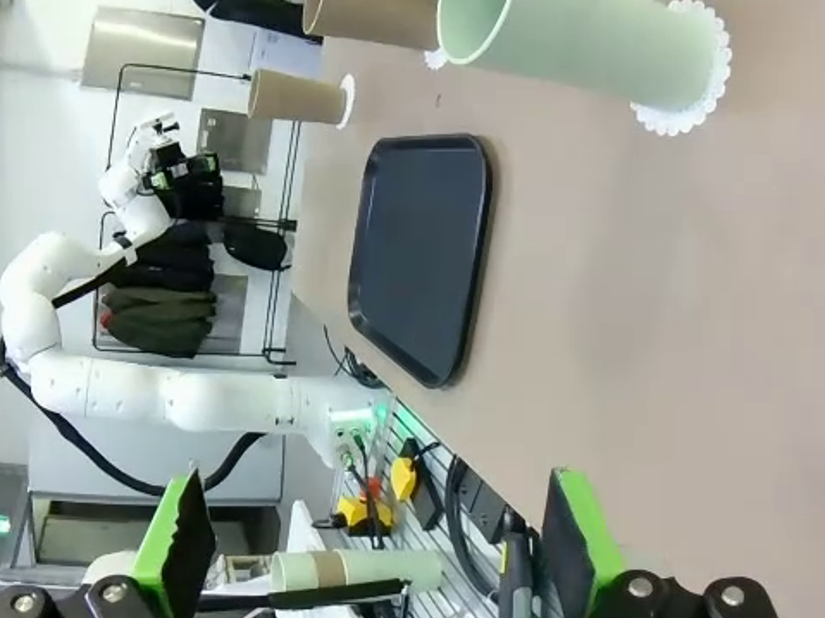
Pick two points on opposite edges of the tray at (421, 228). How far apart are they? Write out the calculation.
Actual span ≈ 26.5 cm
Edge pixels: (401, 365), (434, 137)
Span in pixels = √((434 - 401)² + (365 - 137)²) = 230 px
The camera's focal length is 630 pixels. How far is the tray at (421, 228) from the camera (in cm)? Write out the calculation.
Depth = focal length · actual span / span in pixels = 630 · 26.5 / 230 = 72.6 cm
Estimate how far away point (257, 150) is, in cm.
438.4
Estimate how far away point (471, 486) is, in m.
0.83
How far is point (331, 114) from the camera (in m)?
1.03
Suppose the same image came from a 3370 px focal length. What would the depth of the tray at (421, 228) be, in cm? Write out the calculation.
Depth = focal length · actual span / span in pixels = 3370 · 26.5 / 230 = 388.3 cm
